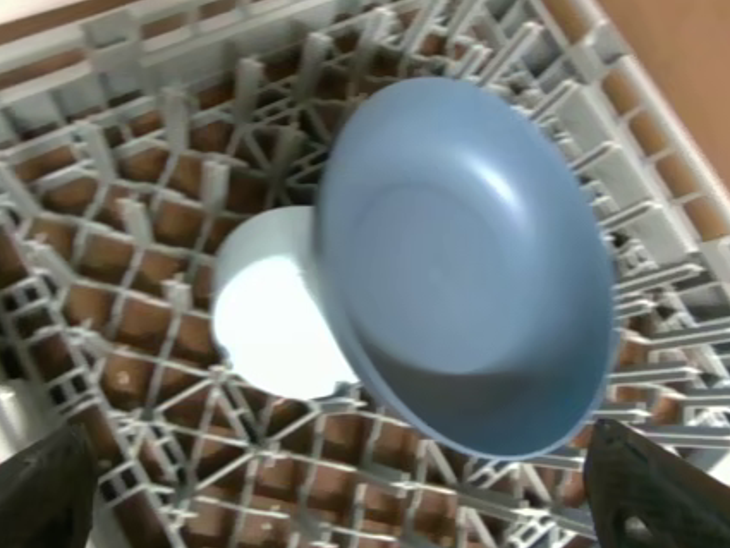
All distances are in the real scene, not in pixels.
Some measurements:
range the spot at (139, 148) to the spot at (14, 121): 8 centimetres
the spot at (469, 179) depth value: 35 centimetres
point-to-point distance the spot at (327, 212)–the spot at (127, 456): 21 centimetres
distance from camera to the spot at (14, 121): 35 centimetres
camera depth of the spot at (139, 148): 40 centimetres
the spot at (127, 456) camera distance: 34 centimetres
